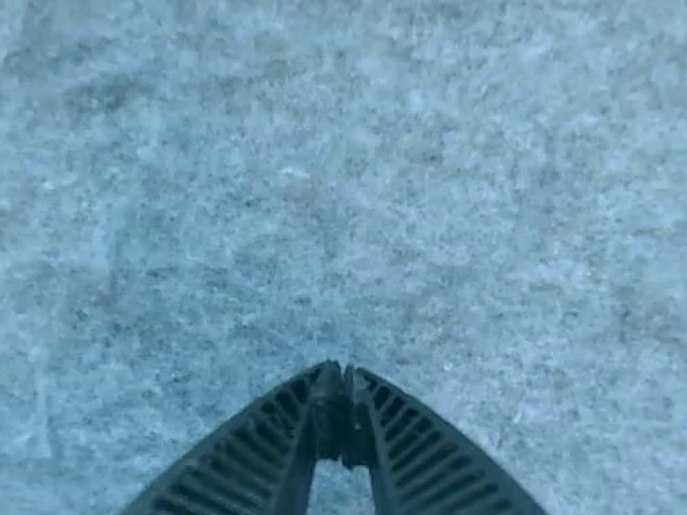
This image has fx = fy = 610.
the surface at (283, 496) distance from viewpoint (cm): 9.5
the surface at (29, 250) distance from viewpoint (cm): 16.5
the surface at (29, 112) distance from viewpoint (cm): 16.6
the surface at (557, 208) distance from viewpoint (cm): 15.5
the surface at (106, 253) distance from viewpoint (cm): 16.4
the surface at (268, 111) distance from viewpoint (cm): 16.4
depth at the surface at (436, 177) (cm): 15.9
